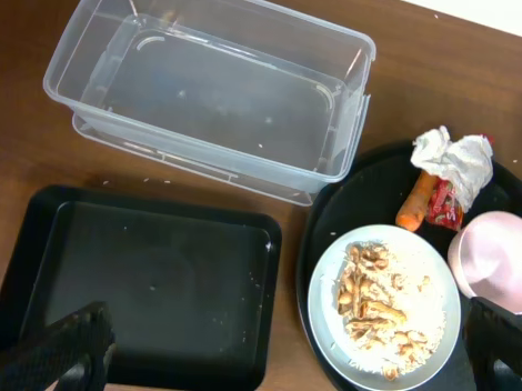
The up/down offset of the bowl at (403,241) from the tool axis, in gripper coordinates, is 0.181 m down.
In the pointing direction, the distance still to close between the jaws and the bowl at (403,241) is 0.306 m.
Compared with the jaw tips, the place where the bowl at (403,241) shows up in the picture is higher.
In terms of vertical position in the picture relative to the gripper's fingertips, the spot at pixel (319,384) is further down.
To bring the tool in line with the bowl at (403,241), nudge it right.
